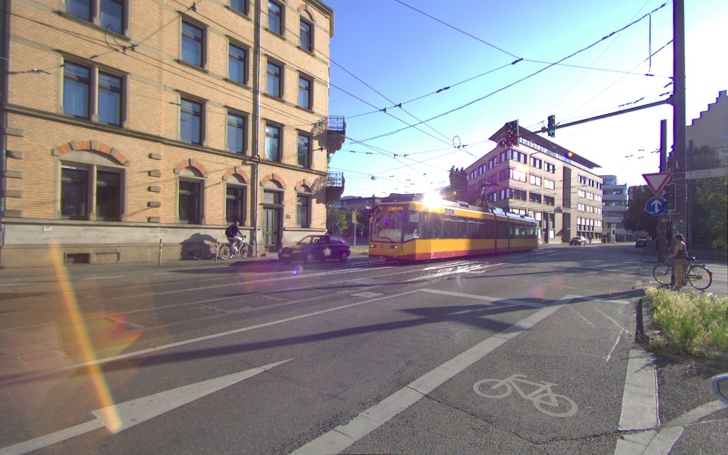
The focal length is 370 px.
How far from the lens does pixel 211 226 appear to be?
699 inches

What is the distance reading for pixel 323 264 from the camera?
15522 mm

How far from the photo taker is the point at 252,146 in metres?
19.6

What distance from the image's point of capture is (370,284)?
10.2 m

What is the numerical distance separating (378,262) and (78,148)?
12.5 metres

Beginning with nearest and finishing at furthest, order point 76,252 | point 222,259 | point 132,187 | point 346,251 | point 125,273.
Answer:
point 125,273
point 76,252
point 132,187
point 222,259
point 346,251

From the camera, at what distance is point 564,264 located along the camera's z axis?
1758 cm

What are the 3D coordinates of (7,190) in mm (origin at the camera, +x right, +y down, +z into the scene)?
(-11426, -1222, 11874)

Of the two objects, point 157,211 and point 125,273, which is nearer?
point 125,273

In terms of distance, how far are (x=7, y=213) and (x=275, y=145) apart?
12.0 meters

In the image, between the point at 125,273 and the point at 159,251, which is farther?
the point at 159,251

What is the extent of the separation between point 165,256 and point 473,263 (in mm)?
13703

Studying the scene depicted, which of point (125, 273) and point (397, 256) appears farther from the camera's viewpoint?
point (397, 256)

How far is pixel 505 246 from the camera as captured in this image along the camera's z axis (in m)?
29.6

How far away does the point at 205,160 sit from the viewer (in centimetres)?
1745

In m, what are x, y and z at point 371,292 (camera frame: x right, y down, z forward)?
(0.11, 1.40, 8.79)

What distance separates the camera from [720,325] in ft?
17.1

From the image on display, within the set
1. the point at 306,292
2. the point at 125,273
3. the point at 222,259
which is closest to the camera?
the point at 306,292

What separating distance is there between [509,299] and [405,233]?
30.8ft

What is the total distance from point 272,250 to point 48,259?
9.68m

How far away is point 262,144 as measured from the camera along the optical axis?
2019 centimetres

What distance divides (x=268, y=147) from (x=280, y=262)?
713cm

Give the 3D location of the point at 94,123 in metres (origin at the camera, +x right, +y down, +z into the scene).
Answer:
(-10.00, -3.76, 13.70)
